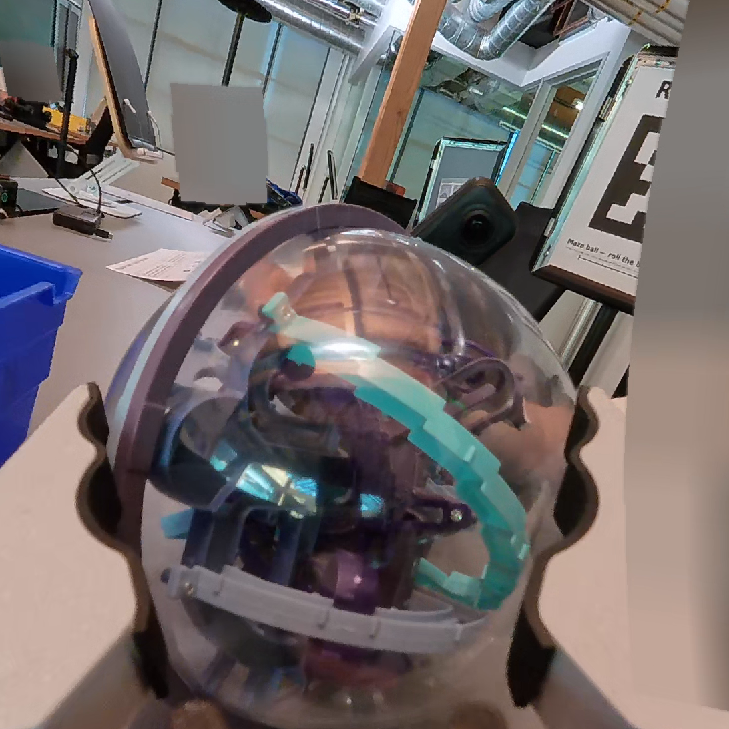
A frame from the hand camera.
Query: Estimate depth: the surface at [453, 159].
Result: About 176 cm.
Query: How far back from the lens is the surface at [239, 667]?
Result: About 11 cm.
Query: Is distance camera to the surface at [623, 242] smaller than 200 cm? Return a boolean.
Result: True
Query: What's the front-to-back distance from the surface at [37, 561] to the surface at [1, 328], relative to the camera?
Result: About 10 cm.
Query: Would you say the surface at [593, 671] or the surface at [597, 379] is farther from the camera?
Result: The surface at [597, 379].
